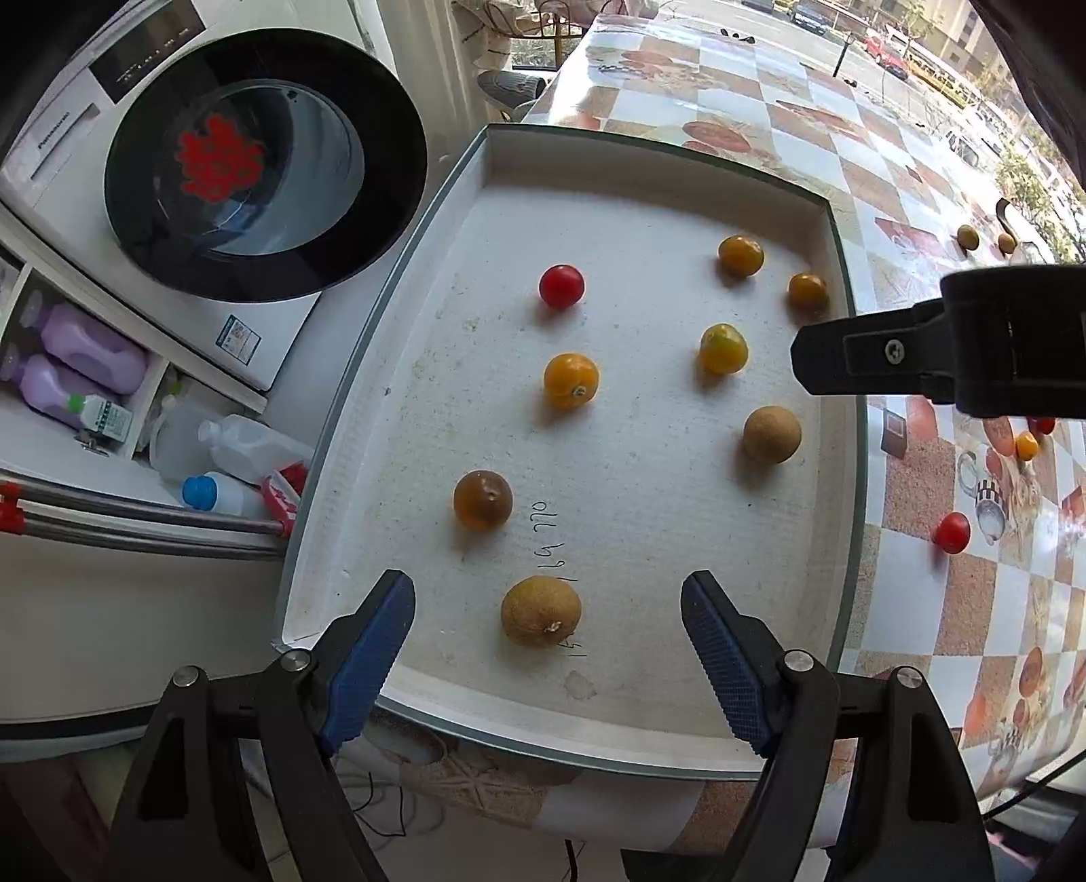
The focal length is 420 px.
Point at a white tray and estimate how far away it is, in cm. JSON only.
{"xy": [646, 491], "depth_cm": 16.3}
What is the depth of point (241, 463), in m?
0.572
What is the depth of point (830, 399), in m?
0.163
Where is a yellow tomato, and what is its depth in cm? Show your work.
Position in the image: (571, 378)
Edges: (543, 381), (598, 381)
Apparent size = 598 - 543 = 55 px
Physical size ~ 2.1 cm
Distance from the camera = focal length * physical size / apparent size = 420 * 2.1 / 55 = 16.0 cm
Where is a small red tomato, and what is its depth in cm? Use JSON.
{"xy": [560, 286], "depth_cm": 17.1}
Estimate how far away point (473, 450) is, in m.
0.171
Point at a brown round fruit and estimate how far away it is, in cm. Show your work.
Position in the image: (541, 608)
Edges: (501, 611), (580, 611)
Apparent size = 580 - 501 = 79 px
Physical size ~ 2.7 cm
Distance from the camera = focal length * physical size / apparent size = 420 * 2.7 / 79 = 14.4 cm
